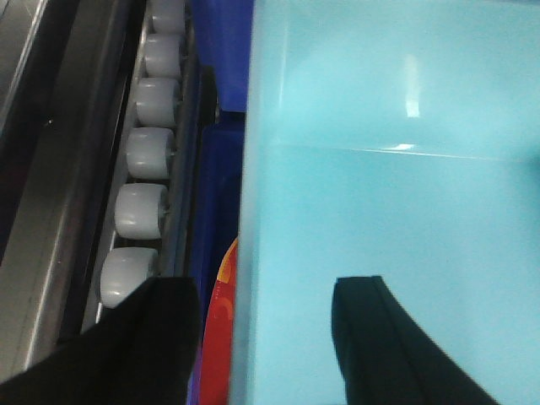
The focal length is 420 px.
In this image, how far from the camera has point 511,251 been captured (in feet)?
0.722

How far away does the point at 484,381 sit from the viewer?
20.4cm

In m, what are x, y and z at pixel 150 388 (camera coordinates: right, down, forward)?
(-0.019, 0.035, 0.073)

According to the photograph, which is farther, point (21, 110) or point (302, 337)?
point (21, 110)

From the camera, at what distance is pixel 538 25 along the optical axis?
18.4 cm

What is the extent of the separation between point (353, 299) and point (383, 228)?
0.435 ft

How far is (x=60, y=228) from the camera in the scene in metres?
0.259

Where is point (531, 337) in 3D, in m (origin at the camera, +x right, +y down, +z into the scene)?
(0.134, 0.076, 0.208)

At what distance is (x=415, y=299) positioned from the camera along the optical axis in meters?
0.210

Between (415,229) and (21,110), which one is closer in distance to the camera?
(415,229)

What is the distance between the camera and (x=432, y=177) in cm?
23.1

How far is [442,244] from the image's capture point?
21.8 cm

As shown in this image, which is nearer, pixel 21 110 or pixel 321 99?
pixel 321 99

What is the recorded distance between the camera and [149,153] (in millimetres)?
260

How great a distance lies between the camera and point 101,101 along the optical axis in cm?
29.3

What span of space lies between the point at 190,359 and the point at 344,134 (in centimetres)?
15.9

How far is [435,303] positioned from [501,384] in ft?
0.156

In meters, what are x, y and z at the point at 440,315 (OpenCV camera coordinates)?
(0.089, 0.066, 0.209)

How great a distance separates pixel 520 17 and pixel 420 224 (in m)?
0.105

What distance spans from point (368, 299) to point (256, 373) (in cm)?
13.6

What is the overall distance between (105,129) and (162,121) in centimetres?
4.4
